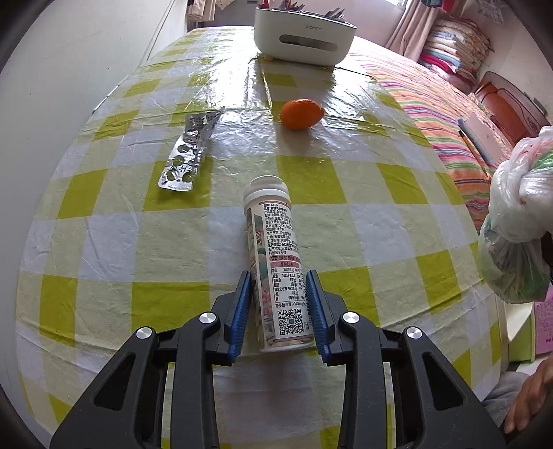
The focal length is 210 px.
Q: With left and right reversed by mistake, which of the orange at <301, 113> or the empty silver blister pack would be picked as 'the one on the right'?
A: the empty silver blister pack
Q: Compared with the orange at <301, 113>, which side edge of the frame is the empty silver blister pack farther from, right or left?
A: right
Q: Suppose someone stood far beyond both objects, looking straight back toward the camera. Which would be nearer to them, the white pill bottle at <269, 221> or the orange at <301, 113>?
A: the orange
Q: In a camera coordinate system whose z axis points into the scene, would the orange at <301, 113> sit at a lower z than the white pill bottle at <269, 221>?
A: no
